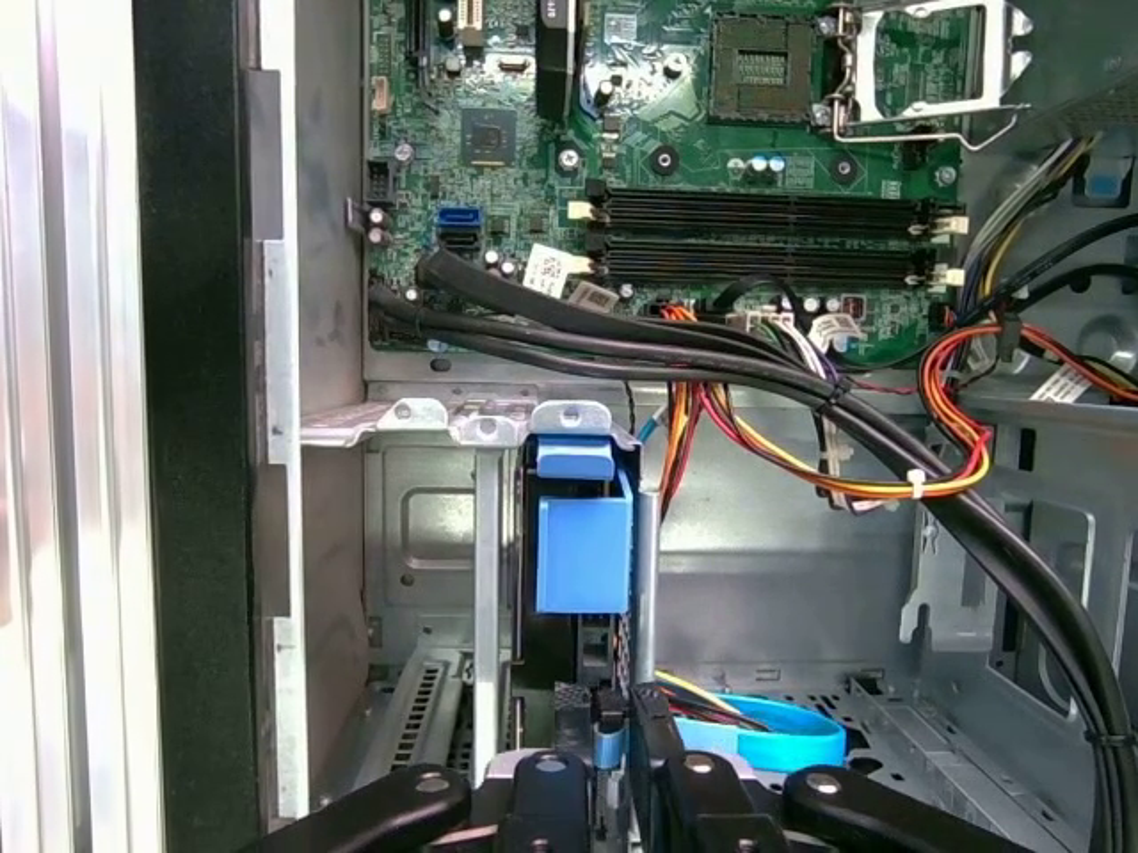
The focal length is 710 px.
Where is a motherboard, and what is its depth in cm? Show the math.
Pixel: (646, 143)
Edge pixels: (368, 181), (957, 181)
Size in the image = 957 - 368 = 589 px
Physical size ≈ 24.2 cm
Depth = focal length · physical size / size in the image = 710 · 24.2 / 589 = 29.2 cm
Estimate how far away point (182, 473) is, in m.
0.135
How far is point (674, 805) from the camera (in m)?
0.107
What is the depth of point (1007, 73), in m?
0.264
